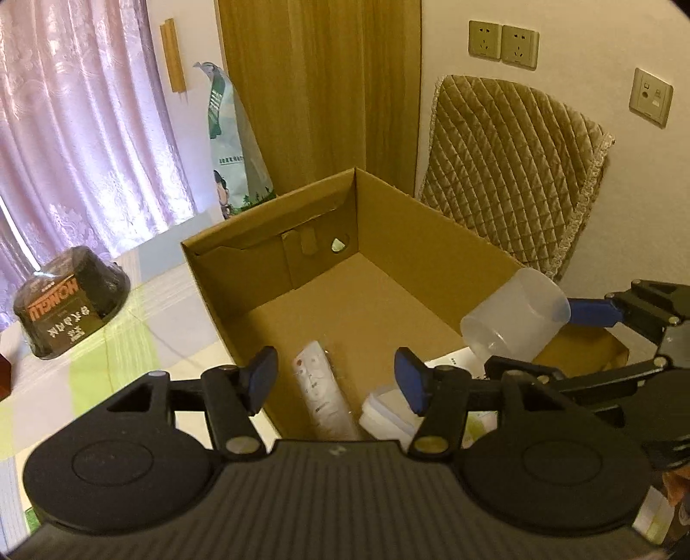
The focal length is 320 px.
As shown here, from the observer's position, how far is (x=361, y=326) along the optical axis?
0.36m

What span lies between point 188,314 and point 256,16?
1.613 feet

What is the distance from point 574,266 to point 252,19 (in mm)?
838

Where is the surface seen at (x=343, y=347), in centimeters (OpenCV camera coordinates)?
(0.5, 7.7, 33.7)

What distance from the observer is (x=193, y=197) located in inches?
50.59

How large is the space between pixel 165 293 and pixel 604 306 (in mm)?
488

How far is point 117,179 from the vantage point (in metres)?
1.05

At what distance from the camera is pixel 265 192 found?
16.39 inches

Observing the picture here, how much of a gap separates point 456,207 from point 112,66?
1.27 meters

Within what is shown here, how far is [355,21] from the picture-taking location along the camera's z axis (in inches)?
19.88

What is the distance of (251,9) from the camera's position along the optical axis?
0.39 metres

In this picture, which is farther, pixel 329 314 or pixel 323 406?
pixel 329 314

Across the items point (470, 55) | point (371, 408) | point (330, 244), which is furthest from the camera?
point (470, 55)

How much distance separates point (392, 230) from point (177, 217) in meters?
1.25

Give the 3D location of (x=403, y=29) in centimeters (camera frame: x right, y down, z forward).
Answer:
(15.4, -57.6, 58.1)

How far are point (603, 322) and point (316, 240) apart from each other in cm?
30.7

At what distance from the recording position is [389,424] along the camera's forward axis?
0.725 feet

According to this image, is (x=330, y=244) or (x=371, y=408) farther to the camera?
(x=330, y=244)

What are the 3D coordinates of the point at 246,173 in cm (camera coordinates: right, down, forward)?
(-11.2, -12.5, 37.1)

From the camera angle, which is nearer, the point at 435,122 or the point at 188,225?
the point at 188,225

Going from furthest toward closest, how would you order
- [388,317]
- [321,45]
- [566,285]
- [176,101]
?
[176,101] → [566,285] → [321,45] → [388,317]

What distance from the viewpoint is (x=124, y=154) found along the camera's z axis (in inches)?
39.71

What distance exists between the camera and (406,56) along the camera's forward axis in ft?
2.08
